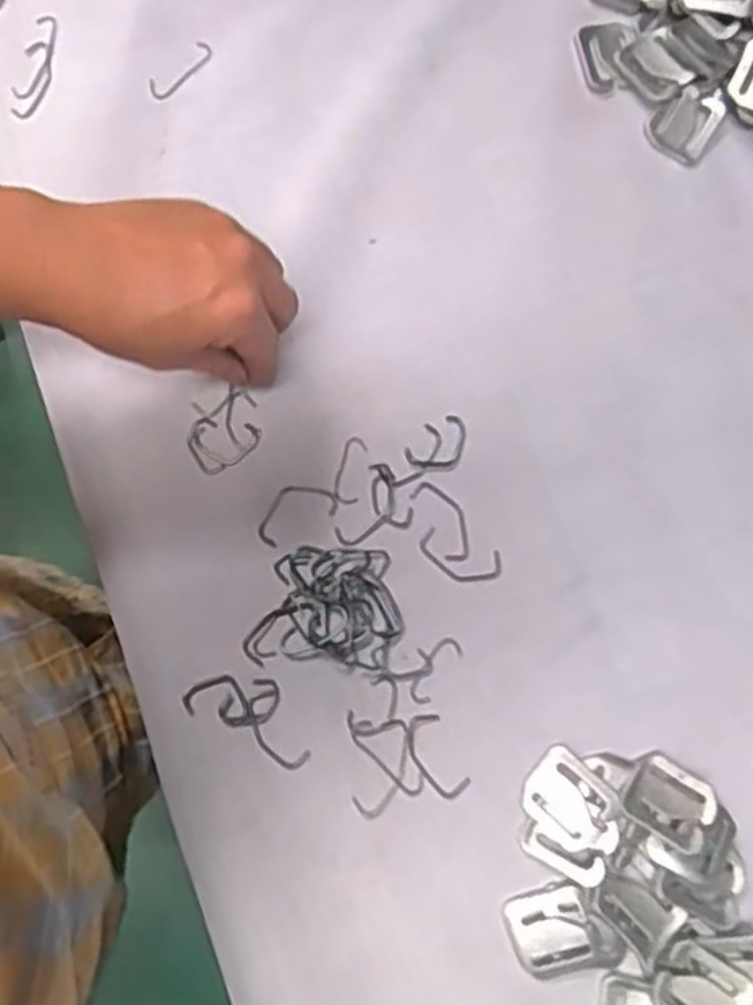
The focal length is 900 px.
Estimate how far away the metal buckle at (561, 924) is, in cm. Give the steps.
Endpoints: (551, 881), (587, 971)
True span ~ 4.5 cm
Span in pixels = sqrt((587 - 551)**2 + (971 - 881)**2) = 97 px
Distance from the camera = focal length * true span / span in pixels = 900 * 4.5 / 97 = 41.8 cm
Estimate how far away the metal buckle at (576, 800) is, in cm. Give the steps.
Endpoints: (533, 767), (615, 850)
True span ~ 5.5 cm
Span in pixels = sqrt((615 - 533)**2 + (850 - 767)**2) = 117 px
Distance from the camera = focal length * true span / span in pixels = 900 * 5.5 / 117 = 42.3 cm
